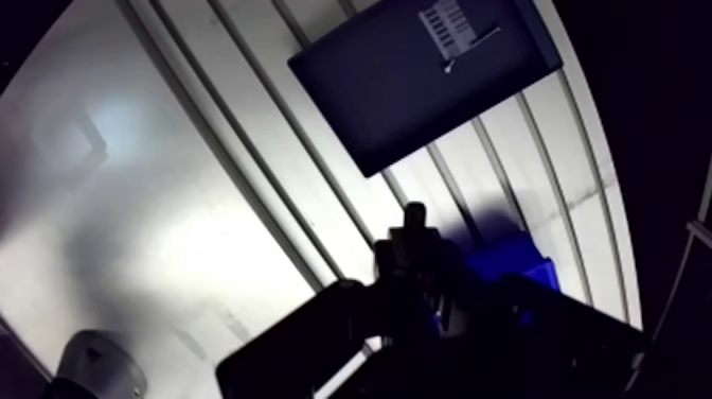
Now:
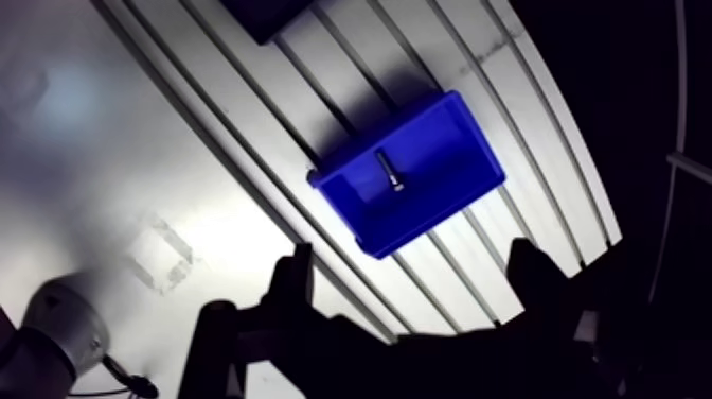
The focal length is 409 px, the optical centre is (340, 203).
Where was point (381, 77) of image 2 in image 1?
[476, 215]
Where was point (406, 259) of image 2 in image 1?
hidden
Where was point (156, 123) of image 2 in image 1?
[233, 223]
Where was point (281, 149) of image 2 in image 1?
[363, 266]
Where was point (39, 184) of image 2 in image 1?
[89, 248]
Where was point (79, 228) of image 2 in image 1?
[132, 298]
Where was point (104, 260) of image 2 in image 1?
[156, 329]
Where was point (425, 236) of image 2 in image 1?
hidden
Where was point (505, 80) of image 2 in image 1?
[587, 226]
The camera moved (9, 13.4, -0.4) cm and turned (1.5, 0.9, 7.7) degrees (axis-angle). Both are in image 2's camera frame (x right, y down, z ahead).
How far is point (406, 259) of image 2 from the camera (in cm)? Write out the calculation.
Same point in image 1: hidden, so can't triangulate
Estimated depth ≈ 48.6 cm
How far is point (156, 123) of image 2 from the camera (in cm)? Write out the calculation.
Same point in image 1: (233, 223)
Lens distortion: too large to triangulate
Estimated depth ≈ 40.8 cm
